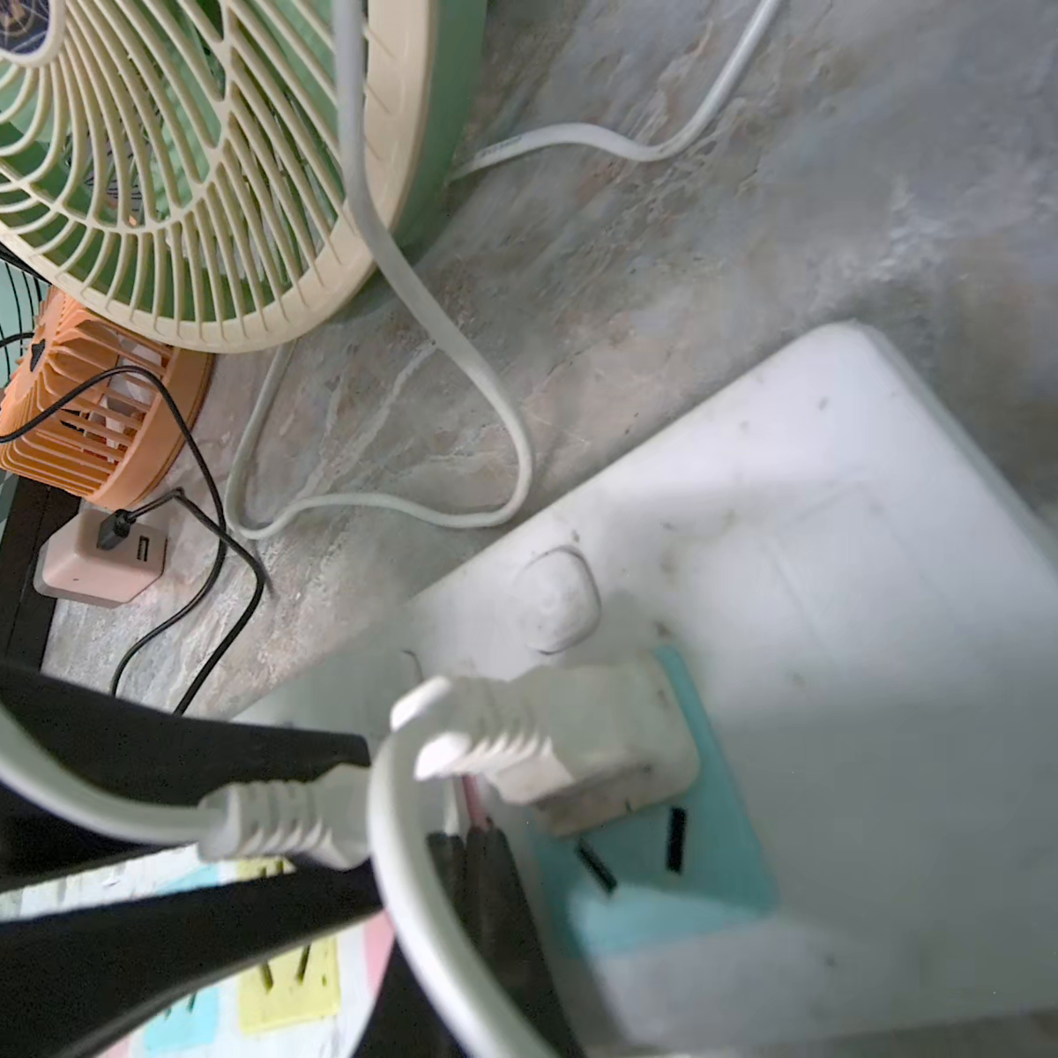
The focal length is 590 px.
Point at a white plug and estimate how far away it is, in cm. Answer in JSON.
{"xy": [577, 740], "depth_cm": 8.6}
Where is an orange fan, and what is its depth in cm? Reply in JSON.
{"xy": [107, 446], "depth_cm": 31.6}
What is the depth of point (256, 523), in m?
0.264
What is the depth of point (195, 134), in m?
0.171
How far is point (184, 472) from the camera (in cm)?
32.8
